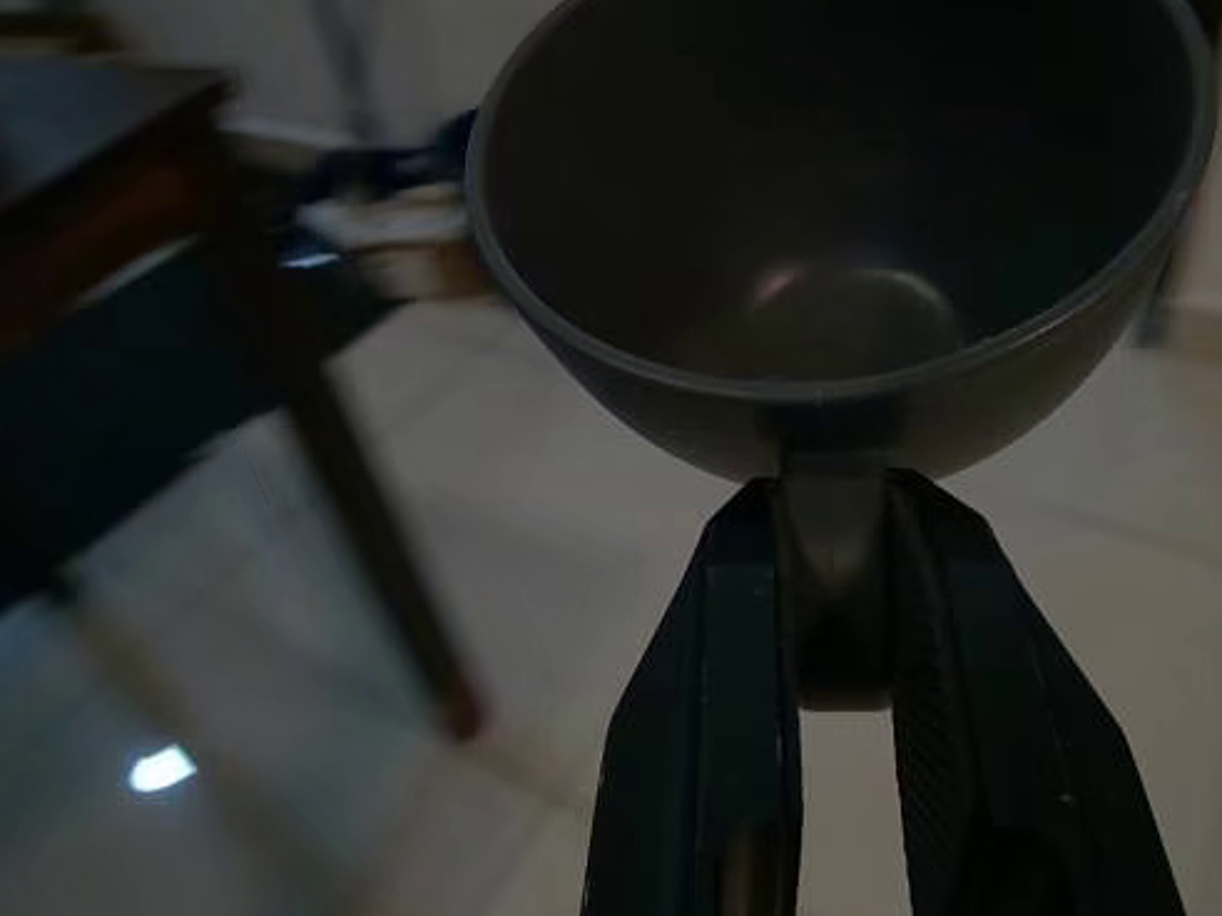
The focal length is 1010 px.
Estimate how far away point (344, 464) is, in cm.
81.0
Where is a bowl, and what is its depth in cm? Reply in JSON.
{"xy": [847, 177], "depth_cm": 15.6}
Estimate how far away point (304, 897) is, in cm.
88.8
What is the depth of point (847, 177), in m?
0.156
